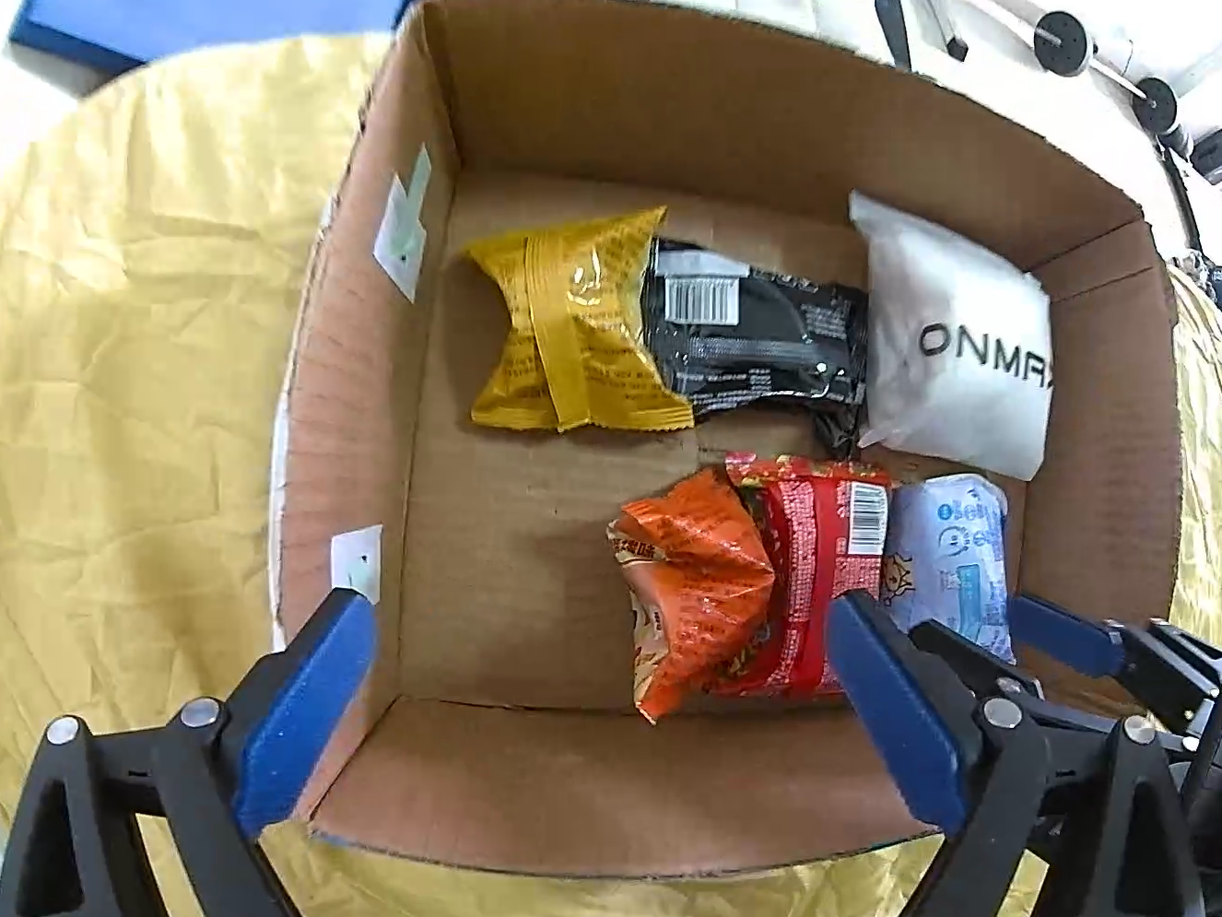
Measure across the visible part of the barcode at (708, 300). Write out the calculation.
True size ≈ 2.8 cm
Edges: (666, 300), (738, 301)
Size in pixels = √((738 - 666)² + (301 - 300)²) = 72 px
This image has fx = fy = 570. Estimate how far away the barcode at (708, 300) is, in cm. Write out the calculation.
Distance from the camera = focal length × true size / size in pixels = 570 × 2.8 / 72 = 22.2 cm
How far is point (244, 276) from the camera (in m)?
0.218
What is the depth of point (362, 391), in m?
0.159
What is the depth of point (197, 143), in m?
0.223
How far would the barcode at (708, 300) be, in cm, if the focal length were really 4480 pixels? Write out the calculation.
Distance from the camera = focal length × true size / size in pixels = 4480 × 2.8 / 72 = 174.2 cm
